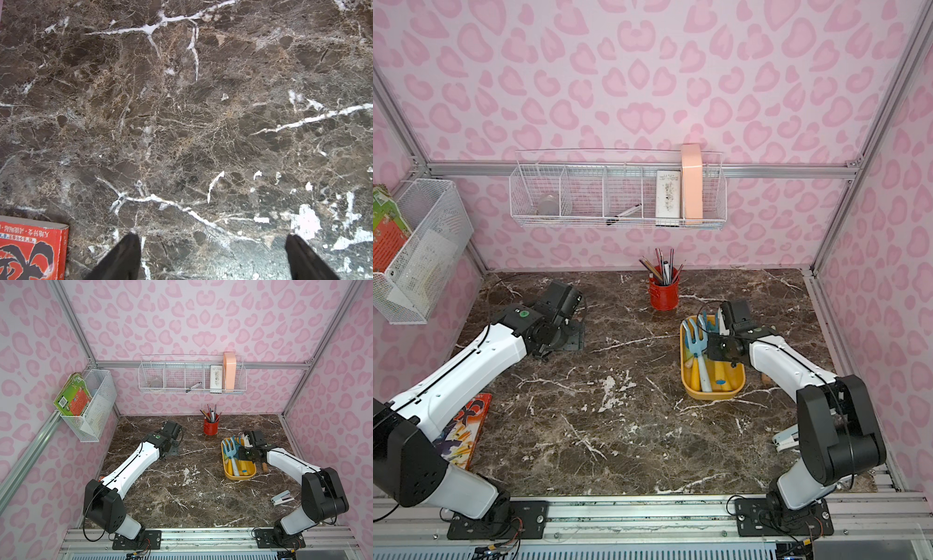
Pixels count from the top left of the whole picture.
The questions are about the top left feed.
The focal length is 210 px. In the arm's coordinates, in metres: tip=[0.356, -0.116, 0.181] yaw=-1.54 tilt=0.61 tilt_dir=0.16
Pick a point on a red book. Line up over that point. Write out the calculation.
Red book: at (8, 264)
Going straight down, the gripper lands at: (223, 190)
Error right in the image: about -0.286 m
Error up in the image: about -0.093 m
Image right, in the arm's axes = (cos(yaw), sin(yaw)) = (cos(-1.54), sin(-1.54)) = (0.031, -1.000)
Image up, in the arm's axes = (-sin(yaw), cos(yaw)) = (1.000, 0.031)
Move = error right * image right + error up * image up = -0.286 * (0.031, -1.000) + (-0.093) * (1.000, 0.031) = (-0.102, 0.283) m
Target = tip + move = (0.356, -0.116) + (-0.102, 0.283) = (0.254, 0.167) m
Distance to move = sqrt((-0.102)^2 + 0.283^2) = 0.301 m
Lined up before the move (within 0.02 m)? 0.301 >= 0.02, so no
